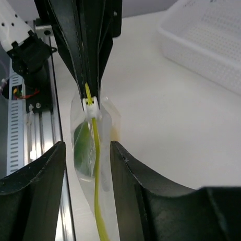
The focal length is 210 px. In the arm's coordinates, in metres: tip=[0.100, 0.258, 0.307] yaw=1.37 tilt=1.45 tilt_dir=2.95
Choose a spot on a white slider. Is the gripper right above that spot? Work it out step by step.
White slider: pixel (91, 107)
Where the gripper would land: (96, 211)
Offset right in the image ≈ 0.003 m
Offset up in the image ≈ 0.019 m
Image right, in the arm's axes = (cos(yaw), sin(yaw)) = (cos(1.37), sin(1.37)) = (0.199, 0.980)
Image up, in the arm's axes = (-sin(yaw), cos(yaw)) = (-0.980, 0.199)
Move = offset right * image right + offset up * image up = 0.003 * (0.199, 0.980) + 0.019 * (-0.980, 0.199) = (-0.018, 0.007) m
Goal = tip + move = (0.100, 0.258) + (-0.018, 0.007) = (0.082, 0.265) m
Length of the move = sqrt((-0.018)^2 + 0.007^2) = 0.019 m
Lined up (within 0.02 m)? 0.019 < 0.02, so yes
